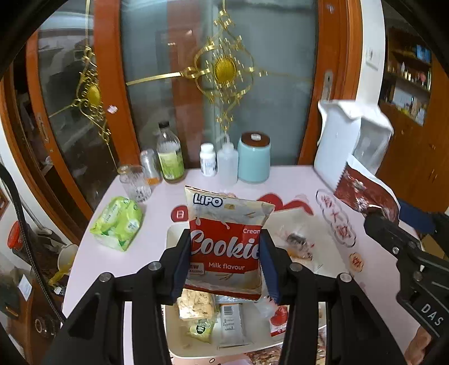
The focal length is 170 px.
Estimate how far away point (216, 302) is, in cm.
25.7
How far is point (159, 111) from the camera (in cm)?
47.2
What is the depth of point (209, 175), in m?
0.550
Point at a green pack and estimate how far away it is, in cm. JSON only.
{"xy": [117, 225], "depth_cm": 36.2}
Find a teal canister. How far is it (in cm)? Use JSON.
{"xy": [254, 147], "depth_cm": 45.9}
